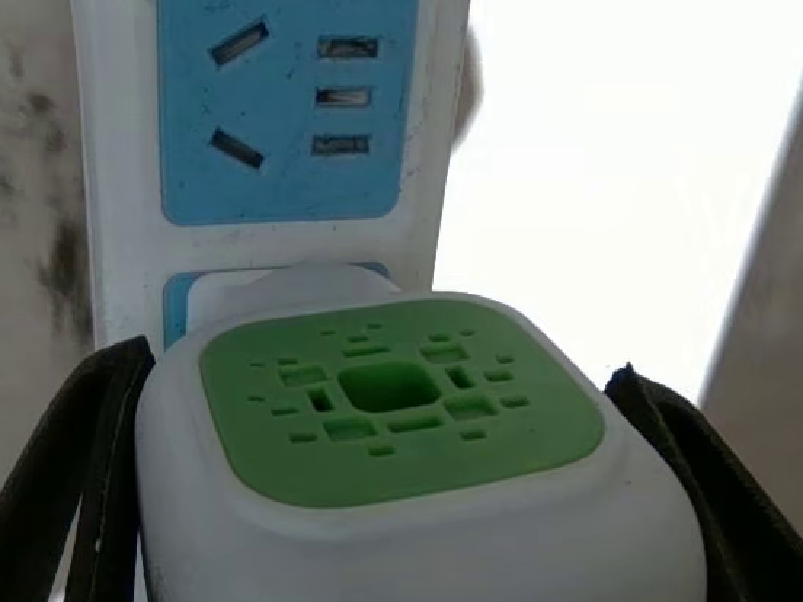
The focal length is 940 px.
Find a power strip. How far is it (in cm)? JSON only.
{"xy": [269, 12], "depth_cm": 11.2}
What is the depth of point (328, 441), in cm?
8.8
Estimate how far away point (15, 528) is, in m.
0.088
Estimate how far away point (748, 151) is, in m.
0.199
